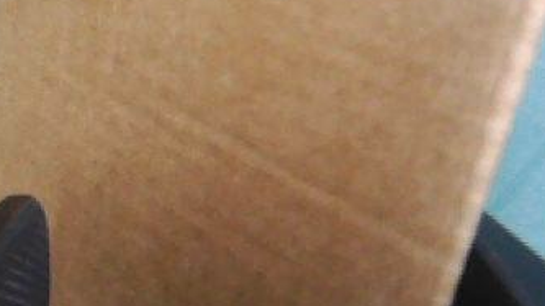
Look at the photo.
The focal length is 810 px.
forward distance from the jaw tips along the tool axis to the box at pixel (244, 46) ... 10 millimeters
